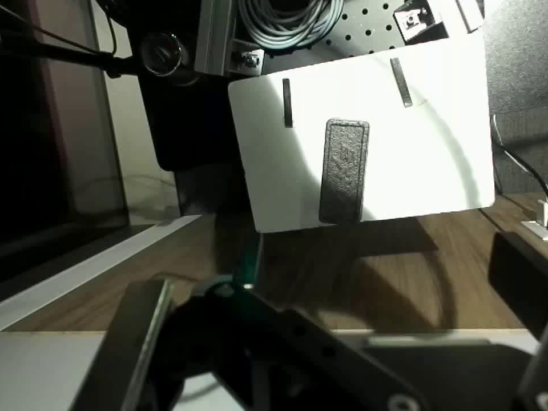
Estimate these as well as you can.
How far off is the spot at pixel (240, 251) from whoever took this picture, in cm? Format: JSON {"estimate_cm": 105.6}
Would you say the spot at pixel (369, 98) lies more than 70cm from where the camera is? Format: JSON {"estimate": false}
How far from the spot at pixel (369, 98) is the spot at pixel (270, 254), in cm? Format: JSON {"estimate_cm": 57.9}
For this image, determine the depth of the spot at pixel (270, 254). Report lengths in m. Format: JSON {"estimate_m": 1.004}
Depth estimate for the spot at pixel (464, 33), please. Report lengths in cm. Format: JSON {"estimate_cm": 48.0}
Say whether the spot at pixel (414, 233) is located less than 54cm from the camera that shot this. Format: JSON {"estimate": false}
